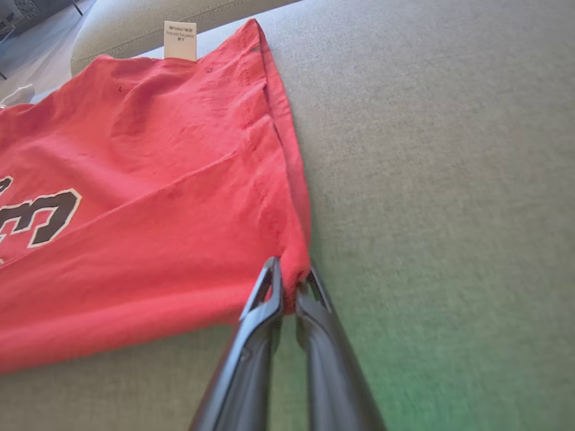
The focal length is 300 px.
camera to the spot at [462, 80] distance pls
A. 641 mm
B. 175 mm
C. 335 mm

B

Please give distance of the spot at [469, 294] from the spot at [462, 80].
A. 70 mm
B. 128 mm

B

Which has more distance from the camera: the spot at [308, 123] or the spot at [145, 215]?
A. the spot at [145, 215]
B. the spot at [308, 123]

B

How far from the spot at [17, 356] is the spot at [81, 413]?
A. 38 mm
B. 179 mm
C. 107 mm
D. 64 mm

A

For this image, determine the depth of the spot at [17, 356].
A. 81 mm
B. 122 mm

B

Guess how far the spot at [81, 413] is from the lens.
A. 123 mm
B. 264 mm
C. 566 mm
D. 58 mm

A

Checking: how far is the spot at [438, 93] from my camera right now?
A. 172 mm
B. 355 mm

A

From the camera, how far is the spot at [469, 294]?
A. 248 mm
B. 113 mm
C. 545 mm
D. 51 mm

B

